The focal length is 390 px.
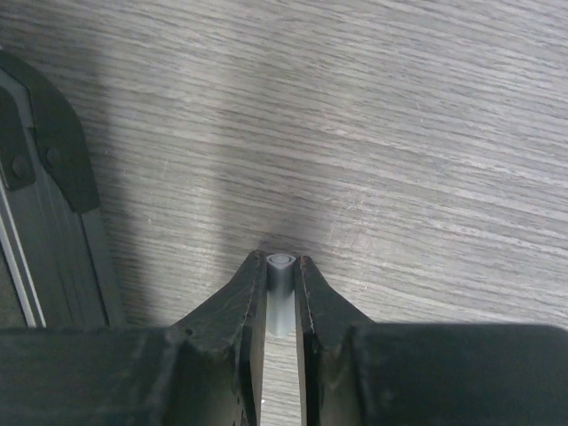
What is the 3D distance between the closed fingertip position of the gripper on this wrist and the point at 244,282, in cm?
4.0

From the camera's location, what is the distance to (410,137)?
0.137 meters

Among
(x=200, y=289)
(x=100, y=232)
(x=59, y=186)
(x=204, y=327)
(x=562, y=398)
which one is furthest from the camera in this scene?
(x=200, y=289)

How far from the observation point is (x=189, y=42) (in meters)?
0.127

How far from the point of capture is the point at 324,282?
110mm

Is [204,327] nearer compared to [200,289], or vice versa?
[204,327]

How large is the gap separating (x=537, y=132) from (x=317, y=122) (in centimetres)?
8.0

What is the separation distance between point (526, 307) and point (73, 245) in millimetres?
174

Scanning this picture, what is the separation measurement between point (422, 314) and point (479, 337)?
0.134 m

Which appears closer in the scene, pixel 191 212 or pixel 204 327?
pixel 204 327

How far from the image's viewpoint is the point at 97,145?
0.446 feet

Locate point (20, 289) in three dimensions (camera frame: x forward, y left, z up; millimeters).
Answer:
(96, 66, -19)

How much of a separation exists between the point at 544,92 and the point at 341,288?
0.336ft

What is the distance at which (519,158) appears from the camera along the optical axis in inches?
5.52

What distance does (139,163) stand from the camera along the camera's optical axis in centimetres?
13.8

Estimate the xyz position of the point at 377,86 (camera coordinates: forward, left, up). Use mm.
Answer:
(132, -32, 44)

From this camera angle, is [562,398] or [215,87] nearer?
[562,398]

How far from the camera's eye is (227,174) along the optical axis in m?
0.140

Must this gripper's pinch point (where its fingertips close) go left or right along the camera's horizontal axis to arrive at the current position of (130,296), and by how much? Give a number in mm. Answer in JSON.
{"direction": "left", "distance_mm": 60}

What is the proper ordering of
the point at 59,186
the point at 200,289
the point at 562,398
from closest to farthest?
the point at 562,398
the point at 59,186
the point at 200,289

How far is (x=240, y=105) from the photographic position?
0.133 m

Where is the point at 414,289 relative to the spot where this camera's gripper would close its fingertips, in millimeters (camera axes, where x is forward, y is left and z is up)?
(5, -54, -11)

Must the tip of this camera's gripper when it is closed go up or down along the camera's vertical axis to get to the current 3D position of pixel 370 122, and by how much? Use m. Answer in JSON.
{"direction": "up", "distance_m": 0.052}

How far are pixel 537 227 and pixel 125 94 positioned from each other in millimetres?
161

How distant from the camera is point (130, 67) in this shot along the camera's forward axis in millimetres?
129

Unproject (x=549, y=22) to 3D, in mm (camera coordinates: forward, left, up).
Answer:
(127, -89, 64)

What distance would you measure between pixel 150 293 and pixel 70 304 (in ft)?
0.141
